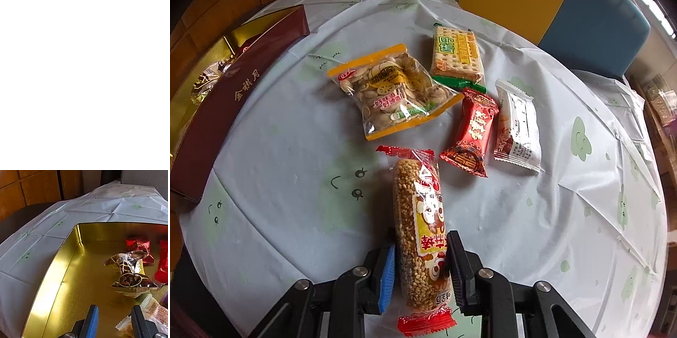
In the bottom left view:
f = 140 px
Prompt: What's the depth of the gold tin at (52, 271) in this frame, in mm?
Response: 240 millimeters

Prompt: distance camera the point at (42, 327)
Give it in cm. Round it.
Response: 19 centimeters

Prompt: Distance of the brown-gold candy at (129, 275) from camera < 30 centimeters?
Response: yes

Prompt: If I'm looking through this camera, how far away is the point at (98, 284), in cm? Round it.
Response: 25 centimeters

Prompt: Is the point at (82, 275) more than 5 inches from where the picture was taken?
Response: yes

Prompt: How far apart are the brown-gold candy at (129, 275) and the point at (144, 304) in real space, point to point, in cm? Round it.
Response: 5 centimeters

